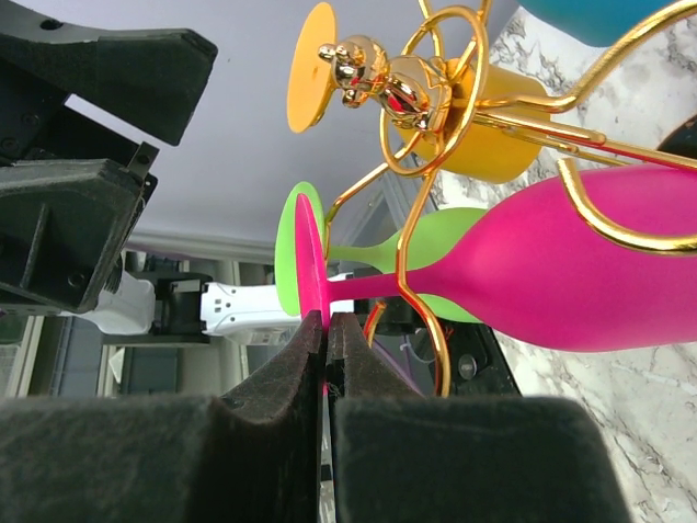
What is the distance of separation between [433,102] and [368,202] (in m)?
0.641

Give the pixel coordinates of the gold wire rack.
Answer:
(436,97)

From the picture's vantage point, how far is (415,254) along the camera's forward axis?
0.880 ft

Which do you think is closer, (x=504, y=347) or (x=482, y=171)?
(x=482, y=171)

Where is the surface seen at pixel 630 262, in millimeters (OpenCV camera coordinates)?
(100, 0, 151)

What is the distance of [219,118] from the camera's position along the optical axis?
0.606 metres

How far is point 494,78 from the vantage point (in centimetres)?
28.8

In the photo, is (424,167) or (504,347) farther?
(504,347)

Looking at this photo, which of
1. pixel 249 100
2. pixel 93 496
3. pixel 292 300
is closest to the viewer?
pixel 93 496

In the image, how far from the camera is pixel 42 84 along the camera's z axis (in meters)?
0.194

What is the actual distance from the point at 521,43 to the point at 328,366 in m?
0.548

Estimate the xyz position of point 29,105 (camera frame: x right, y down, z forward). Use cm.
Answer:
(-14.2, -6.9, 19.0)

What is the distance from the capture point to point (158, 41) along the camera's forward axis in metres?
0.158

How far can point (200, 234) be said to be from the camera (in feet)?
2.545

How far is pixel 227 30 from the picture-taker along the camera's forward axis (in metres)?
0.514

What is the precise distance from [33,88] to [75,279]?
3.65 inches

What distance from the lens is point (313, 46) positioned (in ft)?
0.862

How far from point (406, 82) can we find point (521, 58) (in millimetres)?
434

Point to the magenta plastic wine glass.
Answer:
[568,272]
